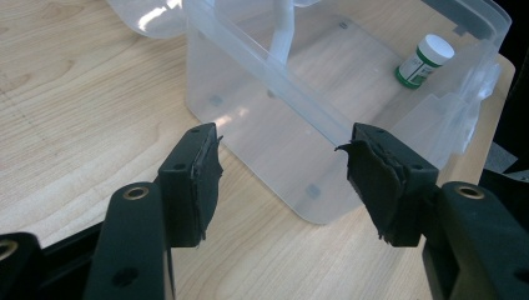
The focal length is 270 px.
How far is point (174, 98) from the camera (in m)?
0.243
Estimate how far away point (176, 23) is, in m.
0.282
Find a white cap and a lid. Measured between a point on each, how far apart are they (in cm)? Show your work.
White cap: pixel (436, 48), depth ≈ 31.5 cm
Lid: pixel (155, 18), depth ≈ 27.1 cm
Offset in the image plane ≈ 31.1 cm
Depth offset = 31.5 - 27.1 = 4.4 cm
Total distance = √(offset in the image plane² + depth offset²) = √(31.1² + 4.4²) = 31.4 cm
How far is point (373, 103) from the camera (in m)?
0.318
